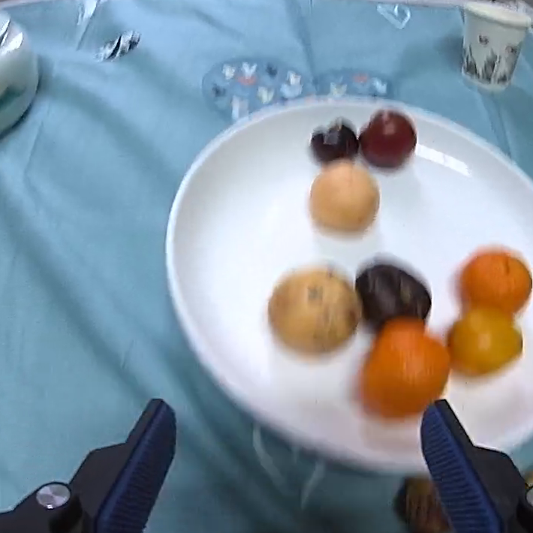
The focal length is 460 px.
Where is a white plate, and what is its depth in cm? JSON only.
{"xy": [240, 228], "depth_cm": 27.2}
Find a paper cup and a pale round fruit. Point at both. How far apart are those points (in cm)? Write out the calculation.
Paper cup: pixel (494, 28), depth ≈ 35.6 cm
Pale round fruit: pixel (344, 194), depth ≈ 26.5 cm
Gap in the image plane ≈ 24.6 cm
Depth gap = 35.6 - 26.5 = 9.1 cm
Straight-line distance = √(gap in the image plane² + depth gap²) = √(24.6² + 9.1²) = 26.2 cm
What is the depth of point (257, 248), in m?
0.269
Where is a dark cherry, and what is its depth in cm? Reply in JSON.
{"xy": [390, 293], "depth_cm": 22.8}
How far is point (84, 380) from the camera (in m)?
0.218
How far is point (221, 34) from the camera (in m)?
0.404
